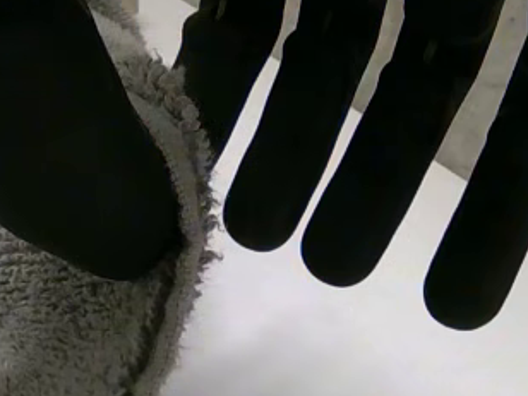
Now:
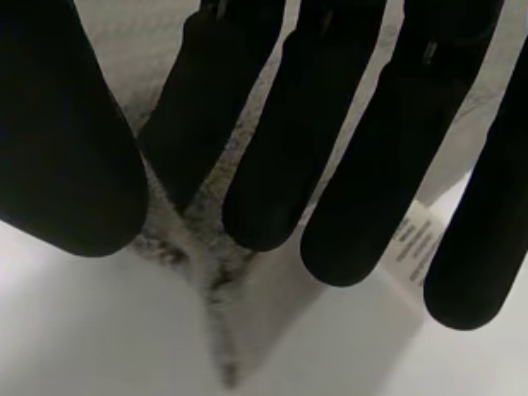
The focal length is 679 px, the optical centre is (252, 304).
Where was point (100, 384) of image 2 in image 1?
out of view
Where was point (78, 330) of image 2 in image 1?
out of view
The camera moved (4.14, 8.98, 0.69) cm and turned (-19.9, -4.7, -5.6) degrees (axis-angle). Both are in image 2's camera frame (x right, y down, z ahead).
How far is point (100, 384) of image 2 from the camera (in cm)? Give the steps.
In image 1: out of view, so can't triangulate
Estimated depth ≈ 16.8 cm
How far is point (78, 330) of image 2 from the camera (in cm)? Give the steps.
In image 1: out of view, so can't triangulate
Estimated depth ≈ 17.2 cm
